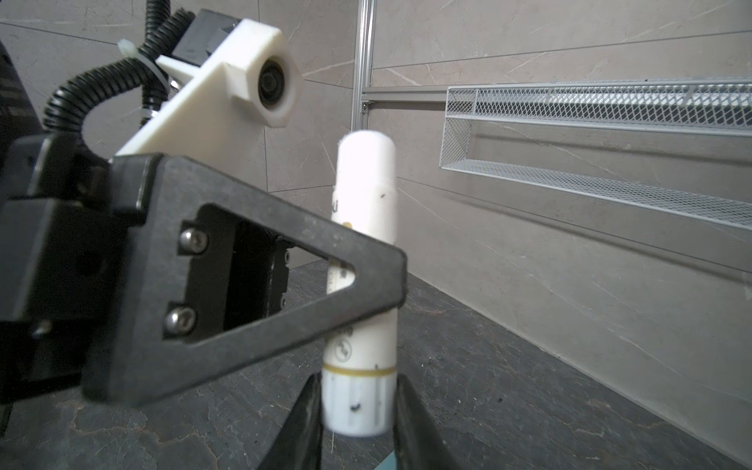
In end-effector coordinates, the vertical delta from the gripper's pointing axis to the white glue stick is 1.7 cm up.
